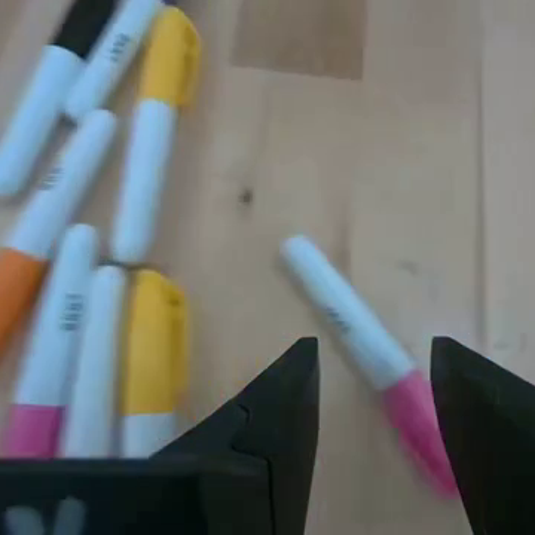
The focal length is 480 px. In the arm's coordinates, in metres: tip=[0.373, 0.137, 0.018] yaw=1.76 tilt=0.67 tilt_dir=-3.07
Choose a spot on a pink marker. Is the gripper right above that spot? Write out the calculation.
Pink marker: at (378, 354)
Spot straight below the gripper: (358, 364)
Offset right in the picture ≈ 0.004 m
Offset up in the picture ≈ 0.002 m
Picture right, in the arm's axes = (cos(yaw), sin(yaw)) = (cos(1.76), sin(1.76)) = (-0.188, 0.982)
Picture up, in the arm's axes = (-sin(yaw), cos(yaw)) = (-0.982, -0.188)
Move = offset right · picture right + offset up · picture up = 0.004 · (-0.188, 0.982) + 0.002 · (-0.982, -0.188) = (-0.003, 0.004) m
Goal = tip + move = (0.373, 0.137) + (-0.003, 0.004) = (0.370, 0.141) m
Distance to move = √((-0.003)² + 0.004²) = 0.005 m
Lined up (within 0.02 m)? 0.005 < 0.02, so yes
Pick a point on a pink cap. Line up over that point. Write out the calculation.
Pink cap: at (407, 396)
Spot straight below the gripper: (358, 364)
Offset right in the picture ≈ 0.013 m
Offset up in the picture ≈ -0.009 m
Picture right, in the arm's axes = (cos(yaw), sin(yaw)) = (cos(1.76), sin(1.76)) = (-0.188, 0.982)
Picture up, in the arm's axes = (-sin(yaw), cos(yaw)) = (-0.982, -0.188)
Move = offset right · picture right + offset up · picture up = 0.013 · (-0.188, 0.982) + (-0.009) · (-0.982, -0.188) = (0.006, 0.014) m
Goal = tip + move = (0.373, 0.137) + (0.006, 0.014) = (0.379, 0.151) m
Distance to move = √(0.006² + 0.014²) = 0.015 m
Lined up to begin with (within 0.02 m)? 0.015 < 0.02, so yes
